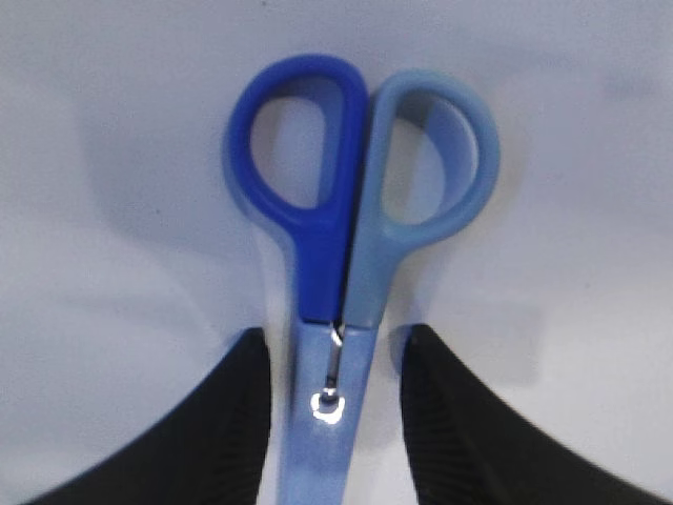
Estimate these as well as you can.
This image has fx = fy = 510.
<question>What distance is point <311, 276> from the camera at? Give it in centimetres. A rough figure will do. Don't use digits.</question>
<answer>eleven centimetres</answer>
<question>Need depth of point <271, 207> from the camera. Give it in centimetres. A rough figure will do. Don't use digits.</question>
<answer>eleven centimetres</answer>
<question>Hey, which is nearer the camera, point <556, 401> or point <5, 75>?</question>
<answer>point <5, 75></answer>
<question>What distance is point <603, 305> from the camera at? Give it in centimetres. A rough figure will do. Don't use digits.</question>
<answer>twelve centimetres</answer>
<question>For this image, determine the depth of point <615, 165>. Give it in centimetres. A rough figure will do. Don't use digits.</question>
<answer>eleven centimetres</answer>
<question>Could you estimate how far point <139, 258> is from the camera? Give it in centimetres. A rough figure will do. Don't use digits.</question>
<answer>twelve centimetres</answer>
